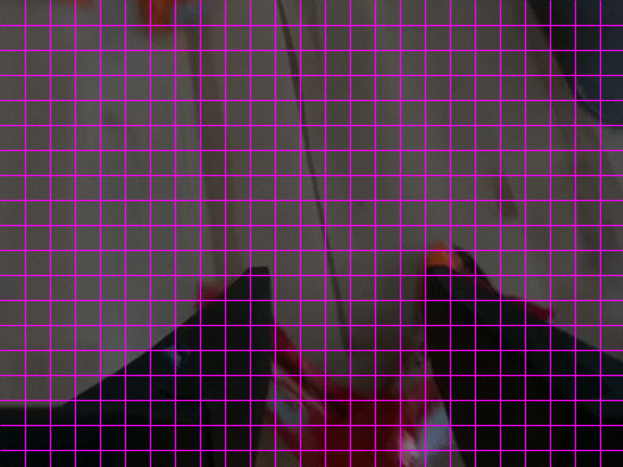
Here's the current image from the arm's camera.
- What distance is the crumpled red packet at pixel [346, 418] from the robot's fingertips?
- 8.3 centimetres
